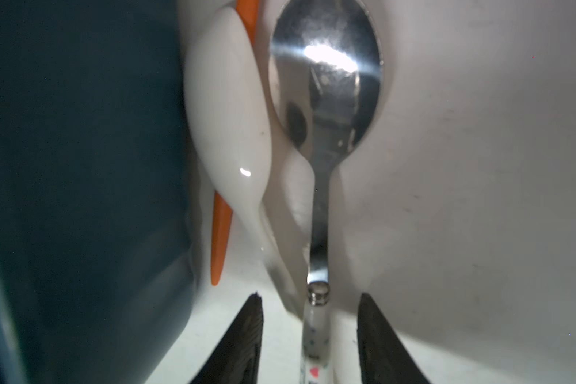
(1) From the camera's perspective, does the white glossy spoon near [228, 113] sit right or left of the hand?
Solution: left
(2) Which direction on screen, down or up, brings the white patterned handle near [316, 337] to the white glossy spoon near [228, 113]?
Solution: up
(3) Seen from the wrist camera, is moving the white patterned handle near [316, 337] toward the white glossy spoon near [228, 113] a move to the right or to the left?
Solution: left
